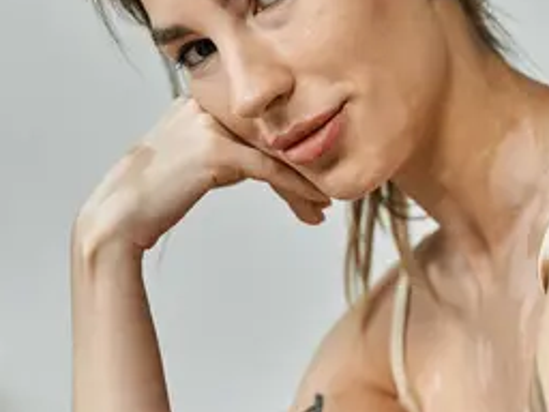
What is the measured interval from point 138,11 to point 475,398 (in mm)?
397

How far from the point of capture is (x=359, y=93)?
110cm

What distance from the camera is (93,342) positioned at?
127 centimetres

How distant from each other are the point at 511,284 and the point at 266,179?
201 millimetres

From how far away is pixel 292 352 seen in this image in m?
2.62

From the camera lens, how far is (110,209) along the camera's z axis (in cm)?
130

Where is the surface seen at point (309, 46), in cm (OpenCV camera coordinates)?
(2, -11, 108)

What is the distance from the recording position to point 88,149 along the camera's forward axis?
2.71 m

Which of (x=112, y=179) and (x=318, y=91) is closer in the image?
(x=318, y=91)

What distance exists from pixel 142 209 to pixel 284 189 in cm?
13

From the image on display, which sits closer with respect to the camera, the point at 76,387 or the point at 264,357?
the point at 76,387

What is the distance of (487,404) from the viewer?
47.9 inches

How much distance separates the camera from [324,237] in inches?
104

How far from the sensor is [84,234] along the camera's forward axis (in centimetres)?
130

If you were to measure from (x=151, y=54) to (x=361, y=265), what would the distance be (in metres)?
1.39

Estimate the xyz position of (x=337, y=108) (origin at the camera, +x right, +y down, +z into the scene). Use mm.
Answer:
(43, -66, 1094)

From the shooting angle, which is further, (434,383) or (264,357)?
(264,357)

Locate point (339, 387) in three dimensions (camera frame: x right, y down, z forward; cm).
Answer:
(5, 15, 134)

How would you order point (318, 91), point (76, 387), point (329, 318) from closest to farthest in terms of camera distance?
point (318, 91)
point (76, 387)
point (329, 318)

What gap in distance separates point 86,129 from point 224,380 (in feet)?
1.57

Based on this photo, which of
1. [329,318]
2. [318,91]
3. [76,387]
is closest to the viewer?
[318,91]

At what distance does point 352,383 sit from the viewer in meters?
1.34

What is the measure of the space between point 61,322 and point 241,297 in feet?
1.00
